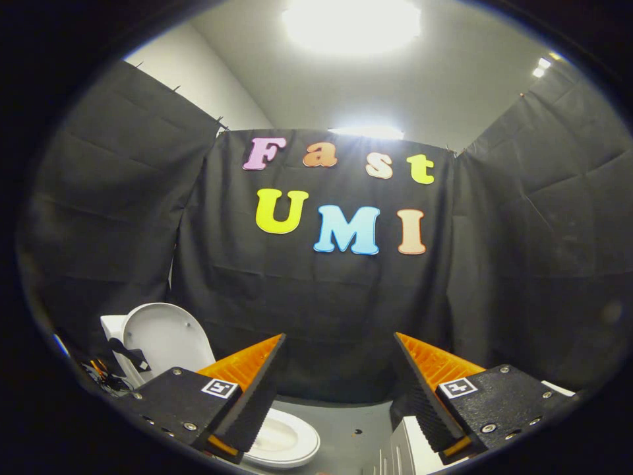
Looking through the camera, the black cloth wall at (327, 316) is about 105 centimeters away.
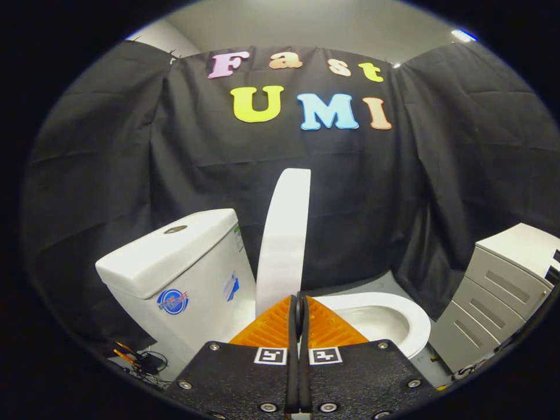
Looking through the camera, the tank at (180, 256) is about 23 centimeters away.
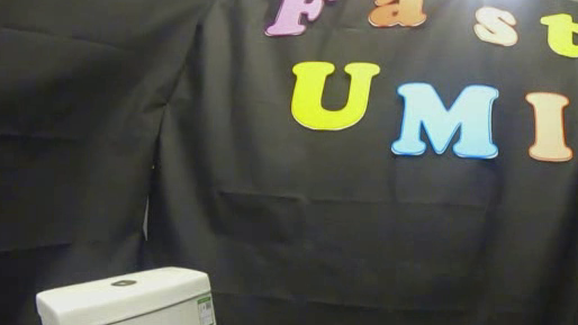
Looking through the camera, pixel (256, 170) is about 131 centimeters away.
